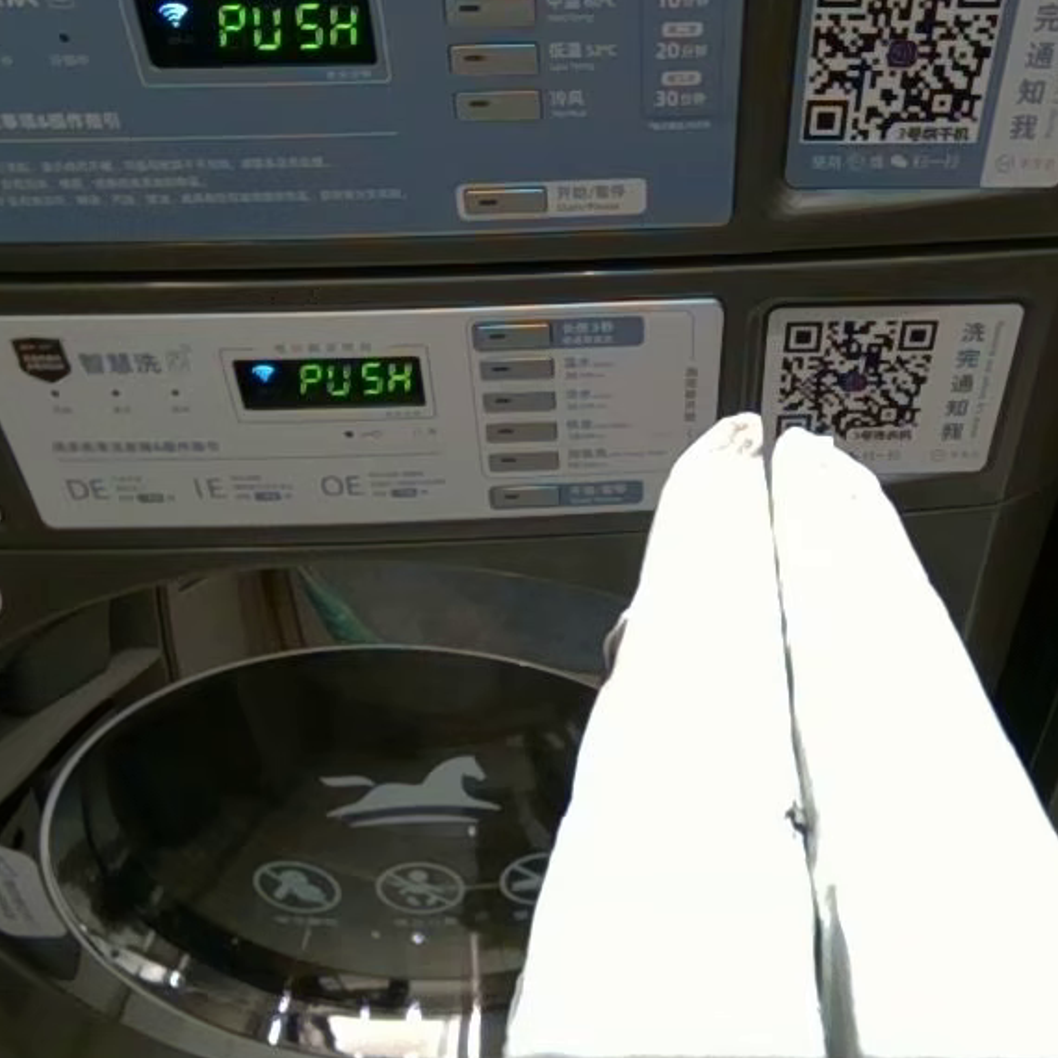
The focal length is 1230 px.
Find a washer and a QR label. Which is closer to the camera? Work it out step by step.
Washer: at (145, 290), depth ≈ 44.0 cm
QR label: at (904, 12), depth ≈ 39.3 cm
Comparison: 39.3 < 44.0
Closer to the camera: QR label
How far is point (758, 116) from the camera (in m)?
0.412
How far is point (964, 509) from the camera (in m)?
0.562
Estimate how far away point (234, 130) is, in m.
0.399
